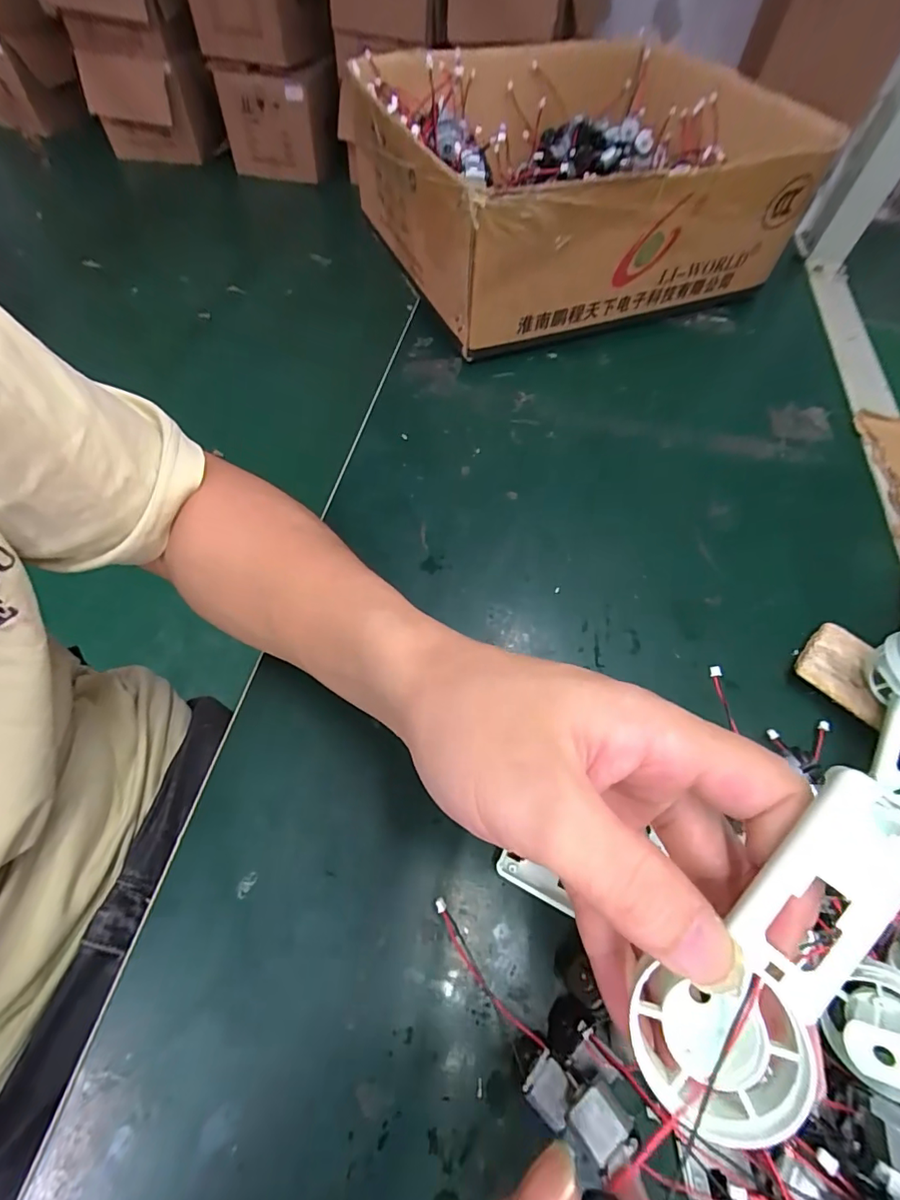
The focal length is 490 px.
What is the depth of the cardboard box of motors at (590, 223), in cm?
49.0
